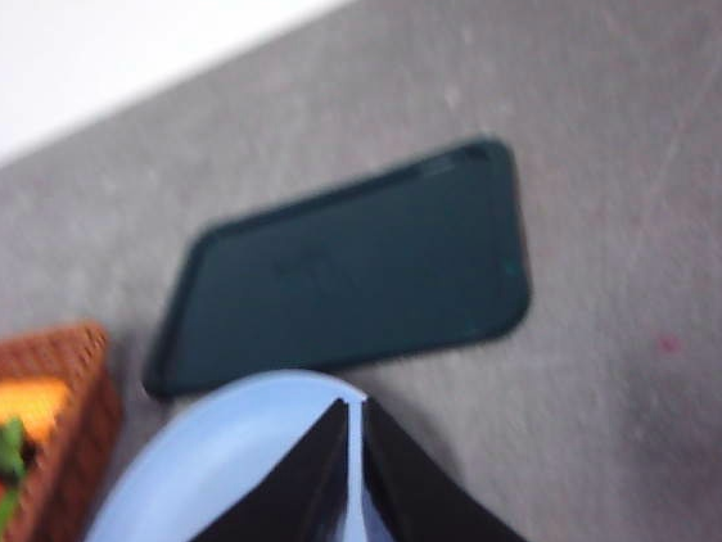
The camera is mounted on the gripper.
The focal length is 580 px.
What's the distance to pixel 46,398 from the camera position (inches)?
14.8 inches.
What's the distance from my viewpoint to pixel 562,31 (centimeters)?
44.3 centimeters.
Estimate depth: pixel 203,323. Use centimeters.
41.4 centimeters.
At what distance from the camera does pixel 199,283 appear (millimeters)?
445 millimeters.
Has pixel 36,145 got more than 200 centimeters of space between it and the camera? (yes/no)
No.
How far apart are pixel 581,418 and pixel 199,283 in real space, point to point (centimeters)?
29.4 centimeters.
